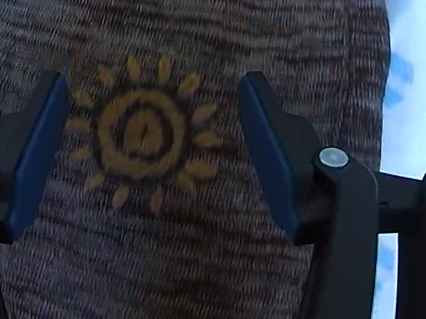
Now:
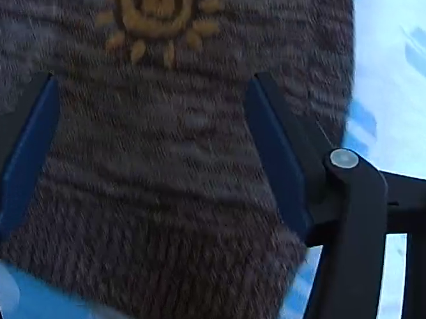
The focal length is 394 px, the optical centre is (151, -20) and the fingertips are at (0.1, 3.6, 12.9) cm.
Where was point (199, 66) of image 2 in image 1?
[192, 214]
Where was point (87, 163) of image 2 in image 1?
[72, 306]
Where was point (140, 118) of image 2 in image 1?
[125, 266]
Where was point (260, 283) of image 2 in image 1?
out of view
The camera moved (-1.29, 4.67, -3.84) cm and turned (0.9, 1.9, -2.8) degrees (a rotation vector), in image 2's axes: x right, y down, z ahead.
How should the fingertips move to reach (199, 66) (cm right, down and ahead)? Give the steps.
In image 1: (192, 214)
Lens distortion: too large to triangulate
Estimated depth ~ 15.2 cm
Right of the camera = (x - centre x) * depth / focal length = (199 - 151) * 15.2 / 394 = 1.9 cm
Down from the camera = (y - centre y) * depth / focal length = (66 - (-20)) * 15.2 / 394 = 3.3 cm
Offset = (right, down, depth) - fingertips = (1.9, 3.3, 15.2) - (0.1, 3.6, 12.9) = (1.8, -0.3, 2.3) cm
Would the fingertips close on that exact spot? no
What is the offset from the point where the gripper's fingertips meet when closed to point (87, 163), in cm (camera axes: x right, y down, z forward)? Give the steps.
In image 1: (72, 306)
Lens distortion: too large to triangulate
Estimated depth ~ 13.6 cm
Right of the camera ~ -2.4 cm
Down from the camera ~ 6.9 cm
Offset = (right, down, depth) - fingertips = (-2.4, 6.9, 13.6) - (0.1, 3.6, 12.9) = (-2.5, 3.3, 0.7) cm
Would the fingertips close on that exact spot? no
